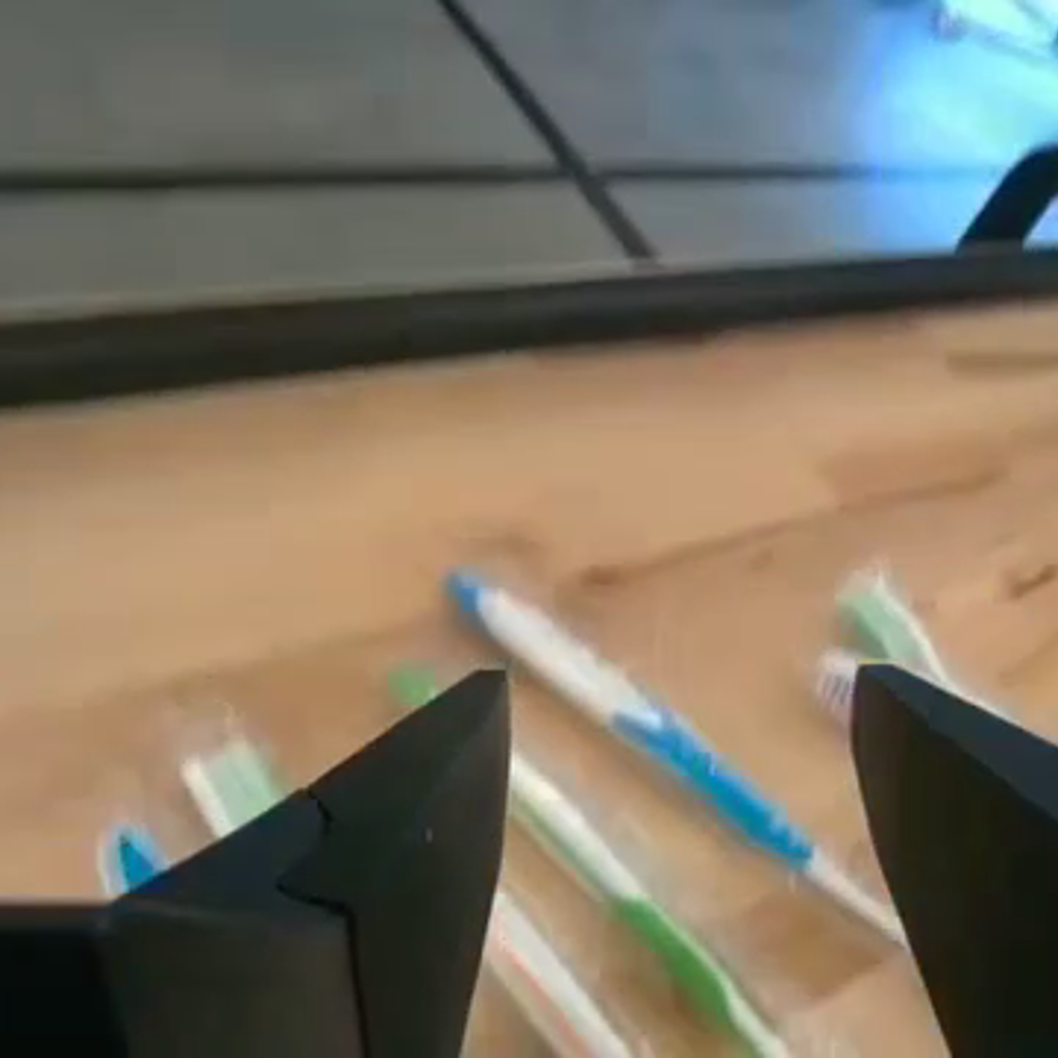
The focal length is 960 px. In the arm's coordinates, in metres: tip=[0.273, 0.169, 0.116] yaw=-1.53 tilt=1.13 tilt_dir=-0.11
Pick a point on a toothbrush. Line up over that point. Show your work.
Toothbrush: pixel (518, 627)
Spot straight below the gripper: (461, 1032)
Gap right in the picture ≈ 0.002 m
Gap up in the picture ≈ 0.100 m
Picture right, in the arm's axes = (cos(yaw), sin(yaw)) = (cos(-1.53), sin(-1.53)) = (0.041, -0.999)
Picture up, in the arm's axes = (-sin(yaw), cos(yaw)) = (0.999, 0.041)
Move = gap right × picture right + gap up × picture up = 0.002 × (0.041, -0.999) + 0.100 × (0.999, 0.041) = (0.100, 0.002) m
Target = tip + move = (0.273, 0.169) + (0.100, 0.002) = (0.373, 0.171) m
Distance to move = √(0.100² + 0.002²) = 0.100 m
Lined up before moving (within 0.02 m)? 0.100 ≥ 0.02, so no
